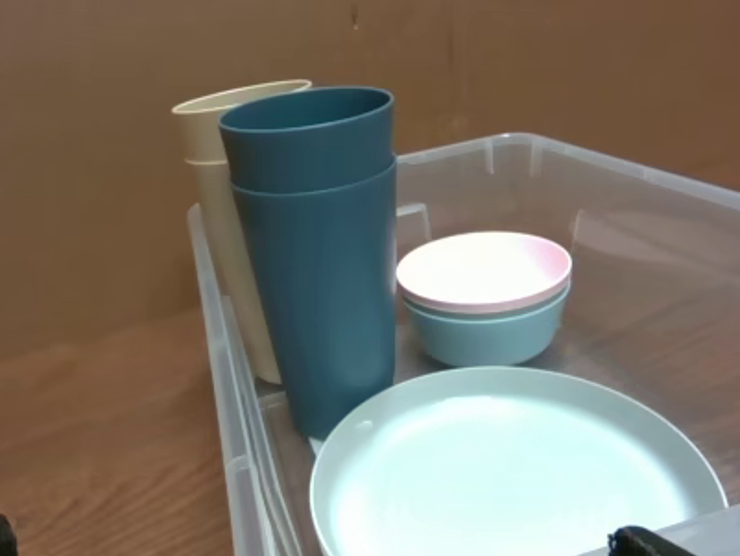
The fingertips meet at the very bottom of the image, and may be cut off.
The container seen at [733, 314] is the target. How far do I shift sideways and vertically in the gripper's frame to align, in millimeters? right 223, down 58
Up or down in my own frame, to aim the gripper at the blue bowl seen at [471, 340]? down
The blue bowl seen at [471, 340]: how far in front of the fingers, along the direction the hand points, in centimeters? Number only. 27.6
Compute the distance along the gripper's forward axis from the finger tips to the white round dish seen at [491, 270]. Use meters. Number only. 0.321
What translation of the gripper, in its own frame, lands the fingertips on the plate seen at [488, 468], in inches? right 3.7, down 5.3, forward 7.4
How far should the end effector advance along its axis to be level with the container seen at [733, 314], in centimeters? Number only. 22.0
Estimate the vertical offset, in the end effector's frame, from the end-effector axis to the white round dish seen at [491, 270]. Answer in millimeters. down 70
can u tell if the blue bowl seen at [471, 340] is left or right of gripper right
